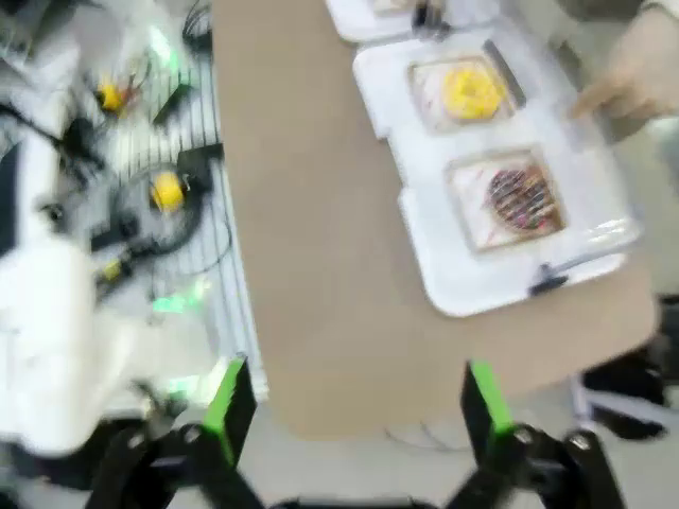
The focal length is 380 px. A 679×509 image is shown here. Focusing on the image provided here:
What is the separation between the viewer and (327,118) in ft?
1.880

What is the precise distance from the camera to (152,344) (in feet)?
1.627

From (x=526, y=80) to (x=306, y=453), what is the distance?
1.332m

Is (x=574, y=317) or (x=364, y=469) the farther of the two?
(x=364, y=469)

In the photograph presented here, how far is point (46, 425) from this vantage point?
29.6cm

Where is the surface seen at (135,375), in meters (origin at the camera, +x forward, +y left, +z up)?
(0.450, 0.276, -0.148)

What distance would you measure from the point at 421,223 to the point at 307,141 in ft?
0.713

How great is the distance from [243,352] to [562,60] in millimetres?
786

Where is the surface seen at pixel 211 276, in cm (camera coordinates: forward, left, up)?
(70.6, 24.6, -2.1)

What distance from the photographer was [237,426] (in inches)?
4.49

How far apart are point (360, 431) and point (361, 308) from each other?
0.554ft

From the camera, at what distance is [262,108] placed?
593 millimetres

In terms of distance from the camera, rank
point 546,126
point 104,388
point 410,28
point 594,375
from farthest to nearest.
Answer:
point 594,375 → point 410,28 → point 546,126 → point 104,388

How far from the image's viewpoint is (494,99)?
510 mm

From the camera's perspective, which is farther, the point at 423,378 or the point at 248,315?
the point at 248,315

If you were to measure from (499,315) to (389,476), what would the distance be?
103.0cm

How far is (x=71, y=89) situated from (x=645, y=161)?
213.1 centimetres

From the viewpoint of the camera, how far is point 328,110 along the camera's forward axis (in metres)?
0.576

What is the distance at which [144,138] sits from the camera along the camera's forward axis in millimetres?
795

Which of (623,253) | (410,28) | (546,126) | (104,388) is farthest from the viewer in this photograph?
(410,28)

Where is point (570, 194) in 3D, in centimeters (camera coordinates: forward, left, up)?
(49.4, -34.0, 10.5)

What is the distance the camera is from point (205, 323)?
673 millimetres
